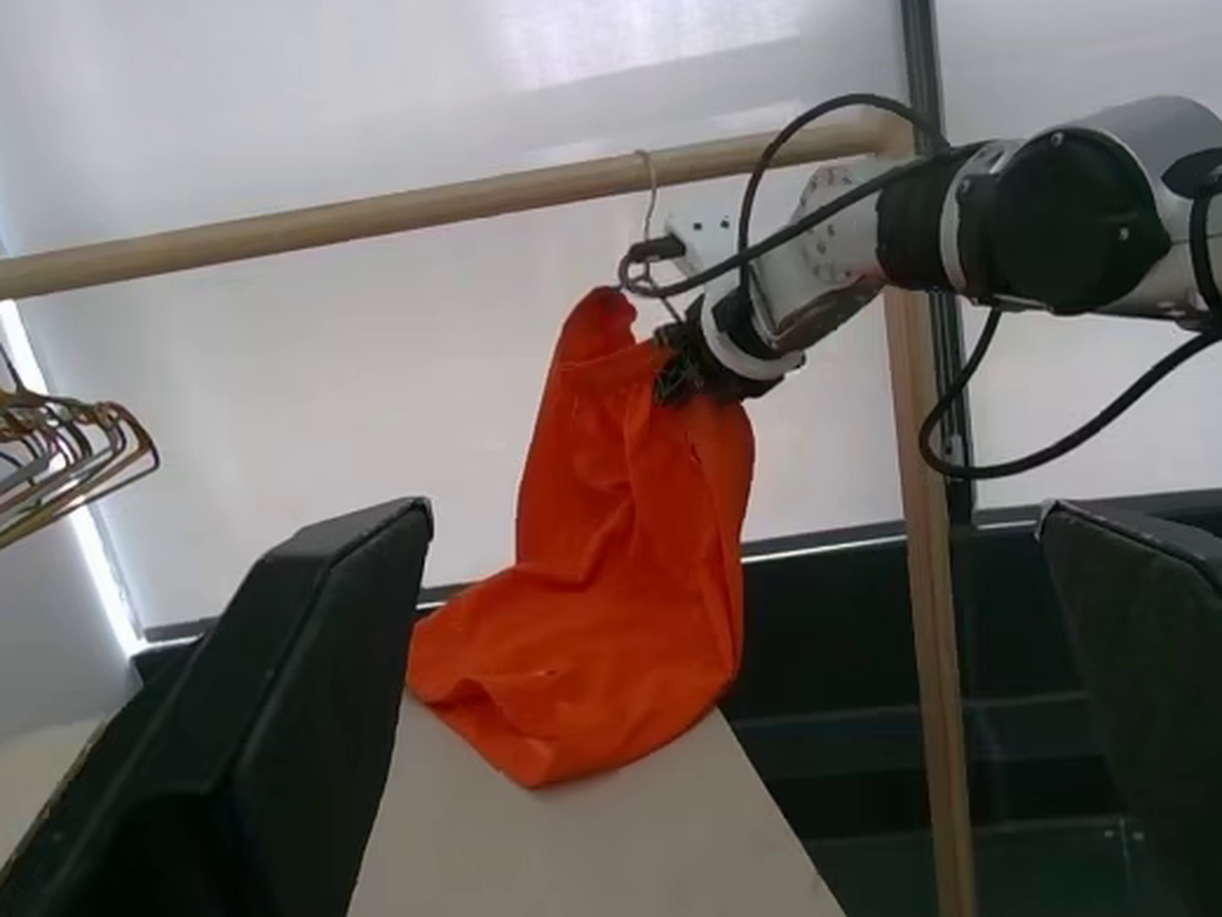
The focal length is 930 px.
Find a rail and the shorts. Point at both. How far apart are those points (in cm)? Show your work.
Rail: pixel (369, 214), depth ≈ 66.6 cm
Shorts: pixel (603, 564), depth ≈ 67.0 cm
Difference across the image ≈ 30.4 cm
Depth difference = 67.0 − 66.6 = 0.4 cm
Total distance = √(difference across the image² + depth difference²) = √(30.4² + 0.4²) = 30.4 cm
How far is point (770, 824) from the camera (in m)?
0.44
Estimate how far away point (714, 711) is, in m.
0.55
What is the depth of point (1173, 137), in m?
0.32
